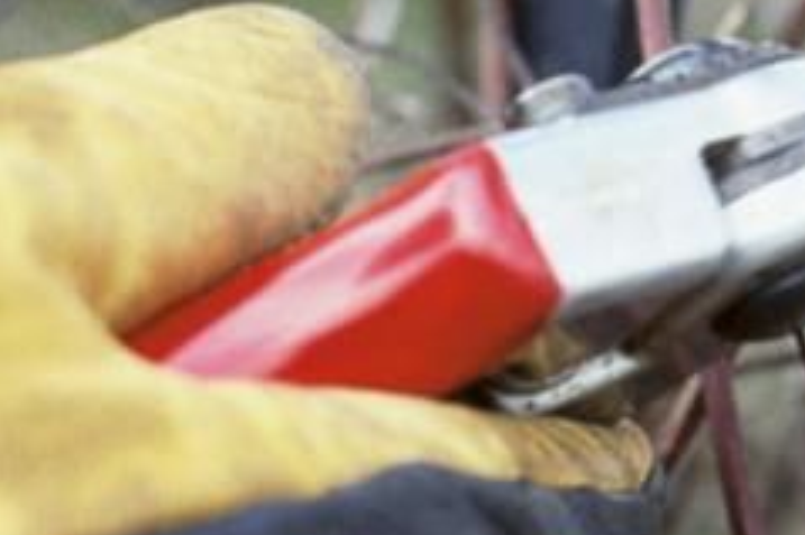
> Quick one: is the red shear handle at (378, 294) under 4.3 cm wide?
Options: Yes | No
Yes
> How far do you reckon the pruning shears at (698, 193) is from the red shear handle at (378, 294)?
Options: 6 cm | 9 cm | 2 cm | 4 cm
4 cm
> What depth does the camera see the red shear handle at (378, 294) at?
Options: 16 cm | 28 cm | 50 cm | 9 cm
50 cm
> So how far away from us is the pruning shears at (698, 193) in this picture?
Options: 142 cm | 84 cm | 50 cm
50 cm
